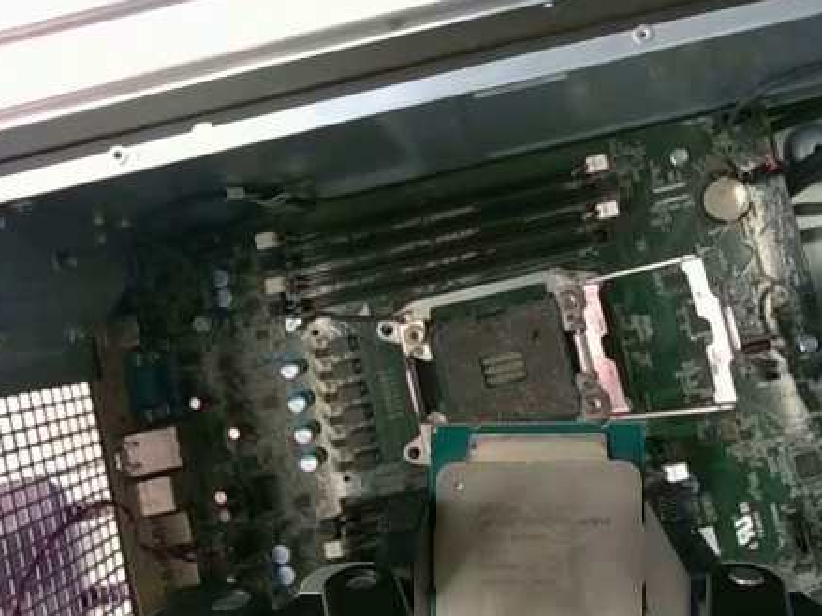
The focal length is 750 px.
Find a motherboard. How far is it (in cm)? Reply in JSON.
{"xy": [611, 279], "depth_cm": 33.3}
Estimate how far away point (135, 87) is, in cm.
36.6
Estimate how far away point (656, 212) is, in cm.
33.5
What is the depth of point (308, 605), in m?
0.11
